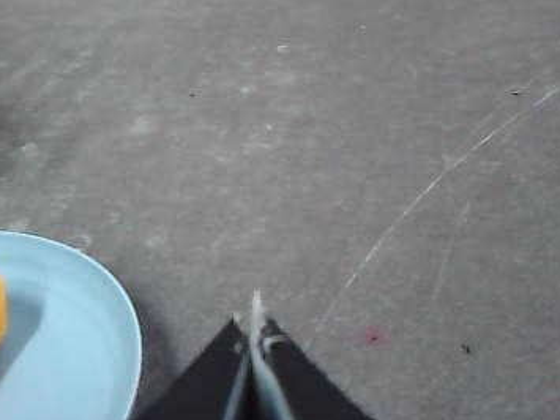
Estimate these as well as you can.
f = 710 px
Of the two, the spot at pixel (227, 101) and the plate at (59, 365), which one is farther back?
spot at pixel (227, 101)

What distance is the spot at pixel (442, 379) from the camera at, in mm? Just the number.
283

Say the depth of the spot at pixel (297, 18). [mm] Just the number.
650

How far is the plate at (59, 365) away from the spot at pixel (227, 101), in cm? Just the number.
26.3

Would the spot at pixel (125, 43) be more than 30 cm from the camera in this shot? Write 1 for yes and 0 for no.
1

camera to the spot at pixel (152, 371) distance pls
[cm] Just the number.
29.2

